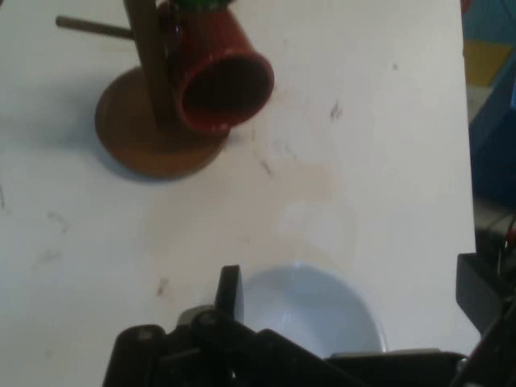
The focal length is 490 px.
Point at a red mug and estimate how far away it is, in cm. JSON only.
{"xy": [221, 80], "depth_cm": 51.3}
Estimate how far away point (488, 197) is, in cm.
106.5
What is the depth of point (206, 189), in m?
0.51
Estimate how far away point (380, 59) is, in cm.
60.6
